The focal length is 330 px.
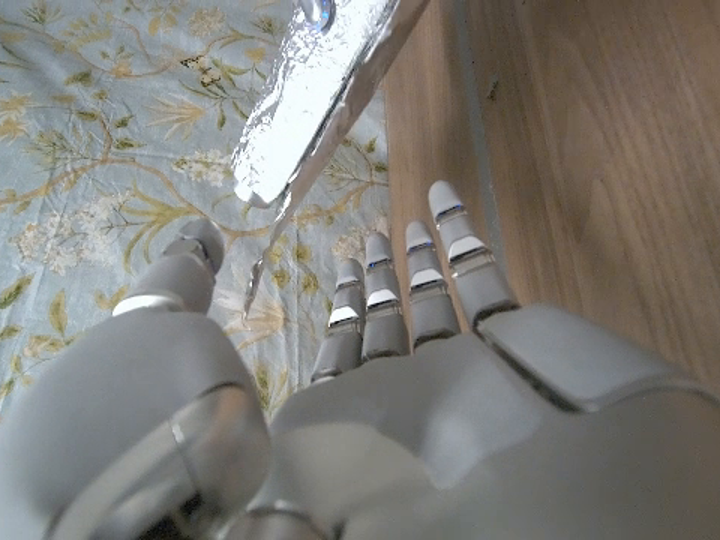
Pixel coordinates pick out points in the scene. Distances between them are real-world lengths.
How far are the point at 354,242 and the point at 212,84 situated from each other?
0.399 meters

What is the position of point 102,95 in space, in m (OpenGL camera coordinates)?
(-0.451, 0.280, -0.553)

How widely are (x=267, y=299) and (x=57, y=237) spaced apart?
29.4 cm

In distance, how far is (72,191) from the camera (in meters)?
0.458

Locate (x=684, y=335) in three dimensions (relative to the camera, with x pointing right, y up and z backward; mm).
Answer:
(162, -31, -182)

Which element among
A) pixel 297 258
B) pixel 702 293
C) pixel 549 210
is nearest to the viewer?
pixel 702 293

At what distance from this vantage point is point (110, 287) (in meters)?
0.414

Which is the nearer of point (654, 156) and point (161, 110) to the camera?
point (654, 156)

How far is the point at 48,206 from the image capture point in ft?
1.443

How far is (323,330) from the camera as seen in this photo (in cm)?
49.2

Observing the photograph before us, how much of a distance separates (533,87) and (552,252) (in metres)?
0.131

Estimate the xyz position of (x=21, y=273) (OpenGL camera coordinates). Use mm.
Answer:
(-439, -4, -396)

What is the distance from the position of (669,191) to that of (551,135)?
0.323 ft

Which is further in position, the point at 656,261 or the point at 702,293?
the point at 656,261

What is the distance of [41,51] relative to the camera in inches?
22.26

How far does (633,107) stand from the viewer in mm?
214

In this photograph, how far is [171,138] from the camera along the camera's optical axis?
548 mm

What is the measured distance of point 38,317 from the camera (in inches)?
14.90

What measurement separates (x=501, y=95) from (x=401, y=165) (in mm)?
254

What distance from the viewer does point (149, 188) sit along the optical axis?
1.620ft

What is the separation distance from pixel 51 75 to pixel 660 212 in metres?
0.832

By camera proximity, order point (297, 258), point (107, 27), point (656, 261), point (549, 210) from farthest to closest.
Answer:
point (107, 27)
point (297, 258)
point (549, 210)
point (656, 261)

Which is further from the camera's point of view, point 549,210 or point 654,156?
point 549,210
